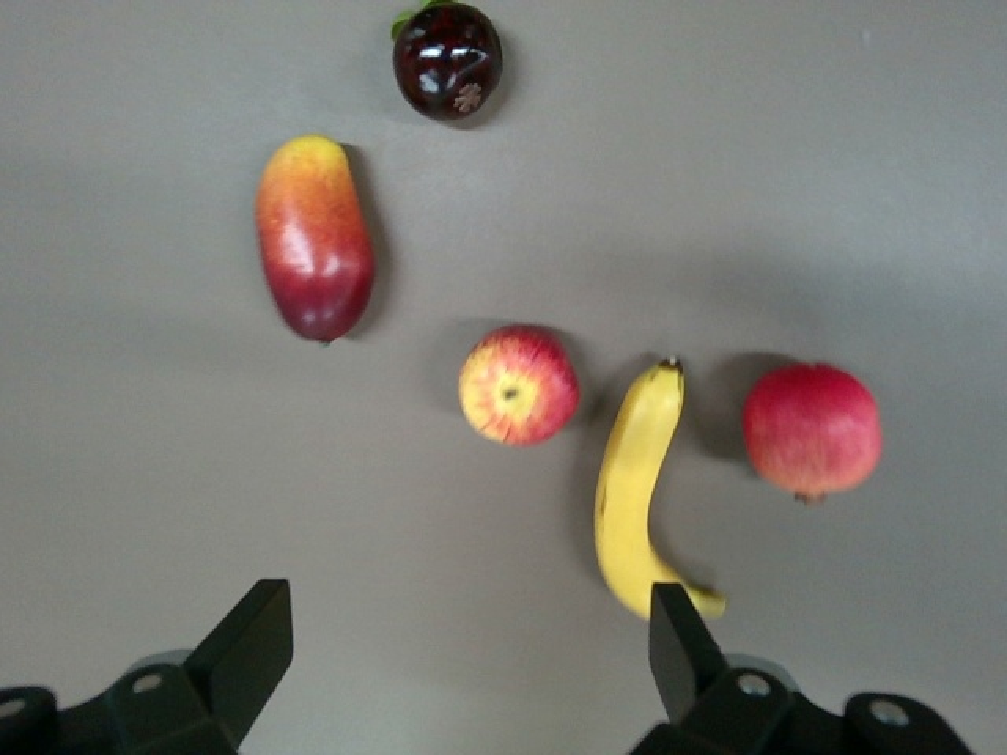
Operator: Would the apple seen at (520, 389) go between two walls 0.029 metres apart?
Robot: Nope.
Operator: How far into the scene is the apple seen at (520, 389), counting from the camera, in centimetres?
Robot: It's roughly 35.2 centimetres from the lens.
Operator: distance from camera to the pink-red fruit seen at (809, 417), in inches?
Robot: Around 13.2 inches.
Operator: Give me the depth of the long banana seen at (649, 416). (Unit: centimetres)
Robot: 37.9 centimetres.
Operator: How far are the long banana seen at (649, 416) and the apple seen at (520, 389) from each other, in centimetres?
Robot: About 8.7 centimetres apart.
